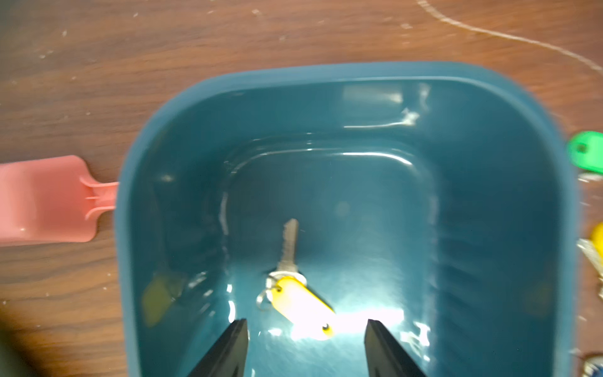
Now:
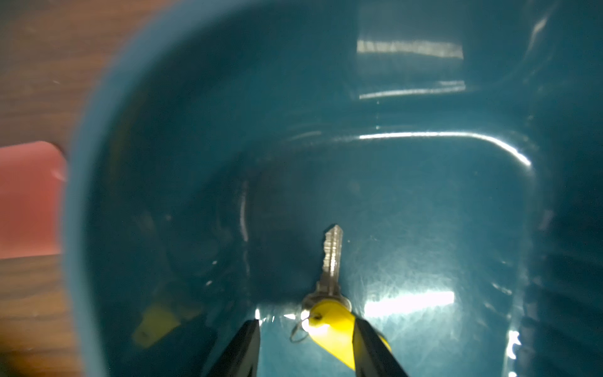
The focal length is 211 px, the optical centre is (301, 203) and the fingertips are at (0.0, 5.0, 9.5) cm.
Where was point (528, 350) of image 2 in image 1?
[434, 312]
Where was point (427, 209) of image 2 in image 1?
[357, 208]
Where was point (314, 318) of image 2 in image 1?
[276, 291]
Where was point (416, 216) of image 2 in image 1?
[350, 213]
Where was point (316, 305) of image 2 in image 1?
[277, 280]
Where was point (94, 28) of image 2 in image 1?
[121, 77]
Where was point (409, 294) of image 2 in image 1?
[347, 271]
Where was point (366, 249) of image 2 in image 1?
[315, 237]
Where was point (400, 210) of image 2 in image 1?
[338, 208]
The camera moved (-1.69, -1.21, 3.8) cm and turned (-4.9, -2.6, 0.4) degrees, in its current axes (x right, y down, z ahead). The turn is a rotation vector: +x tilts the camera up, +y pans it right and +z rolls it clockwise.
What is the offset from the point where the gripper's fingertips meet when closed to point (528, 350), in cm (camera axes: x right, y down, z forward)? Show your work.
In image 1: (434, 312)
Lens distortion: small
Without the rotation = (434, 312) rotated by (4.9, 2.6, -0.4) degrees = (443, 292)
Parallax in x = 443 - 528 = -85 px
Pixels from centre = 443 - 301 = 142 px
Depth = (focal length * move right - pixels from centre * move ahead) / parallax = (211 * (-1.69) - 142 * 3.8) / (-85) = (-356.59 - 539.6) / (-85) = -896.19 / (-85) = 10.5 cm
Right of the camera ≈ 11.4 cm
Down from the camera ≈ 6.8 cm
From the fingertips = (right, down, depth) - fingertips = (11.4, 6.8, 10.5) - (0.0, 5.0, 9.5) = (11.4, 1.8, 1.0) cm
Is that point where the fingertips would close? no
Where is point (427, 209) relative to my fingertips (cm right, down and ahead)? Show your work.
In image 1: (357, 208)
Lens distortion: small
Without the rotation = (357, 208) rotated by (4.9, 2.6, -0.4) degrees = (367, 189)
Parallax in x = 367 - 427 = -60 px
Pixels from centre = 367 - 301 = 66 px
Depth = (focal length * move right - pixels from centre * move ahead) / parallax = (211 * (-1.69) - 66 * 3.8) / (-60) = (-356.59 - 250.8) / (-60) = -607.39 / (-60) = 10.1 cm
Right of the camera = (x - centre x) * depth / focal length = (427 - 301) * 10.1 / 211 = 6.0 cm
Down from the camera = (y - centre y) * depth / focal length = (209 - 203) * 10.1 / 211 = 0.3 cm
From the fingertips = (right, down, depth) - fingertips = (6.0, 0.3, 10.1) - (0.0, 5.0, 9.5) = (6.0, -4.7, 0.6) cm
Is that point where the fingertips would close? no
